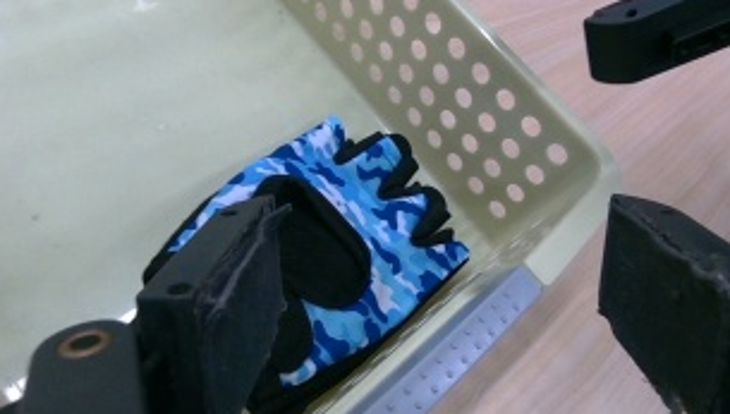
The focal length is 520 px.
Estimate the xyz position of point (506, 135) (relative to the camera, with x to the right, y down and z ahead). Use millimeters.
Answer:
(60, -30, 215)

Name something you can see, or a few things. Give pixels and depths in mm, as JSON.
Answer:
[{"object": "pale yellow perforated basket", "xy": [458, 84], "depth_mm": 222}, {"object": "blue camouflage fingerless glove", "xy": [357, 252], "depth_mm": 206}]

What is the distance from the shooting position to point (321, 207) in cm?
20.2

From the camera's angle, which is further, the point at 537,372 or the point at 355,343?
the point at 537,372

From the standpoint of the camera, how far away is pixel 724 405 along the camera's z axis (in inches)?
2.56

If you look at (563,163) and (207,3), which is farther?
(207,3)

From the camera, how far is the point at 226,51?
266mm

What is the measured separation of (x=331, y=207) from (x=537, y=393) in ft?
0.41

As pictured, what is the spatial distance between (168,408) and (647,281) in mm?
72

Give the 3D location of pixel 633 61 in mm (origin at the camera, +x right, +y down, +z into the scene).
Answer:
(73, -40, 135)

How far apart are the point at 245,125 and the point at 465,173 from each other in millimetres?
106

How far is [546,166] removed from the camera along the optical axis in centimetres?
20.6

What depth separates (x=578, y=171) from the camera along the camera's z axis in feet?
0.64

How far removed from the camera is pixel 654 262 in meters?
0.08

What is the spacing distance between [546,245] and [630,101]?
9.24 inches

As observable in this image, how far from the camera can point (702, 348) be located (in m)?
0.07

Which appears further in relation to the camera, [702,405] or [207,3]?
[207,3]

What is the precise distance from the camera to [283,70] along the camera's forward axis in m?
0.27
